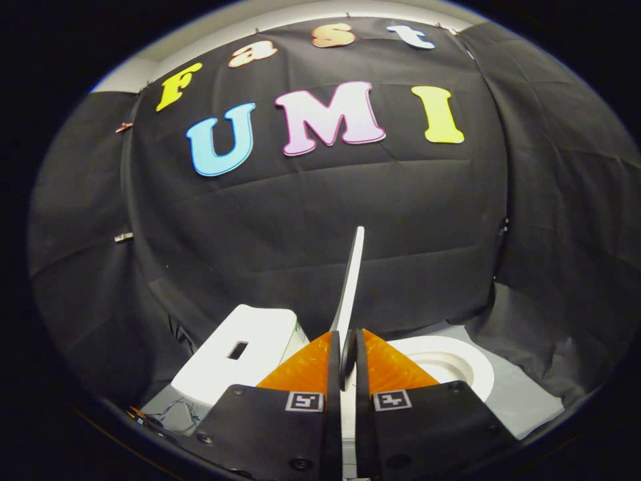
Question: How far is the black cloth wall located at column 247, row 228 located from the surface at column 252, row 137 in millimetres?
Answer: Approx. 385 millimeters.

Question: Can you tell if the surface at column 497, row 324 is more than 500 millimeters away from the camera?
Answer: Yes.

Question: Estimate the camera's range to the surface at column 187, row 120. Measure in millimetres.
Answer: Approx. 693 millimeters.

Question: What's the depth of the black cloth wall located at column 247, row 228 in this frame in millimetres?
Answer: Approx. 789 millimeters.

Question: Ranking the surface at column 240, row 238 and the surface at column 479, row 367 by distance from the camera, which comes out farther?
Answer: The surface at column 240, row 238.

Question: Is the surface at column 252, row 137 located more distant from the camera compared to the surface at column 182, row 335?
Answer: No.

